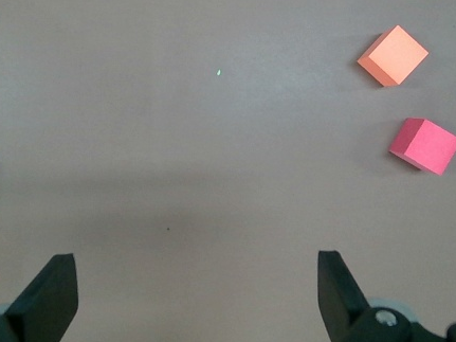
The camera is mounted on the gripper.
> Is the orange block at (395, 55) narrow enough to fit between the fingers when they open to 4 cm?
nope
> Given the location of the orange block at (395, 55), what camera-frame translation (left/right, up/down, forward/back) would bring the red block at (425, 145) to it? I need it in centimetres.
left 4.5, then up 12.8, then back 0.1
